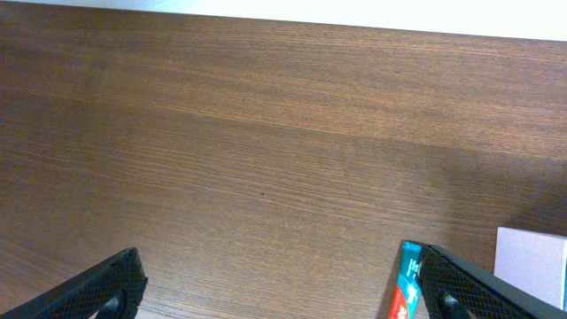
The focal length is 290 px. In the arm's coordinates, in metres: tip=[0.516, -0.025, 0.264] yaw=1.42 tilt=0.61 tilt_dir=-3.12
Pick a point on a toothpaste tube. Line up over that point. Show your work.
Toothpaste tube: at (406, 293)
Where the gripper would land: (308, 218)
Error right in the picture ≈ 0.110 m
Error up in the picture ≈ -0.081 m
Picture right, in the arm's axes = (cos(yaw), sin(yaw)) = (cos(1.42), sin(1.42)) = (0.150, 0.989)
Picture up, in the arm's axes = (-sin(yaw), cos(yaw)) = (-0.989, 0.150)
Move = error right · picture right + error up · picture up = 0.110 · (0.150, 0.989) + (-0.081) · (-0.989, 0.150) = (0.097, 0.097) m
Goal = tip + move = (0.516, -0.025) + (0.097, 0.097) = (0.613, 0.072) m
Distance to move = √(0.097² + 0.097²) = 0.137 m
Already lined up (within 0.02 m)? 0.137 ≥ 0.02, so no
